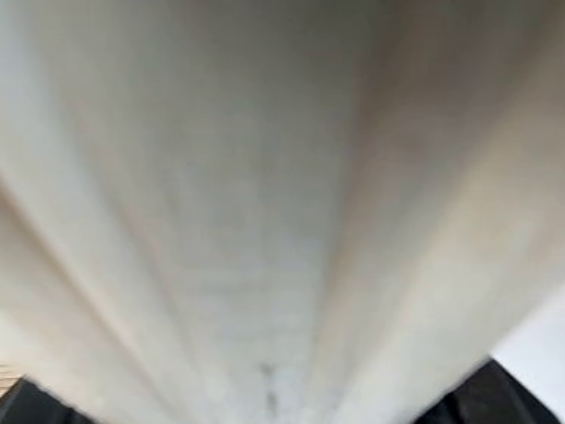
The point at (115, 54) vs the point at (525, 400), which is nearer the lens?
the point at (115, 54)
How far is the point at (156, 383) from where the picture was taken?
2 in
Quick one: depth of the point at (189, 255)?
2 in
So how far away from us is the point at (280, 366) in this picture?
2 in
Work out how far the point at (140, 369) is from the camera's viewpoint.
2 in
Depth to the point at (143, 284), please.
2 in
